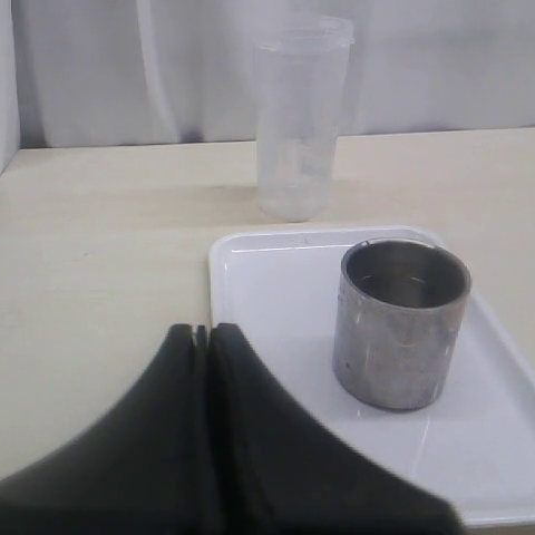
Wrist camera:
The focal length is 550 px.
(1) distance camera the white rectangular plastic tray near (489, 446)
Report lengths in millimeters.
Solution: about 309 mm
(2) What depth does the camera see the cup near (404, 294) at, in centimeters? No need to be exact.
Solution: about 34 cm
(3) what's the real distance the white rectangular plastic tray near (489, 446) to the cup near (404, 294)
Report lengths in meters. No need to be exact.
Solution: about 0.09 m
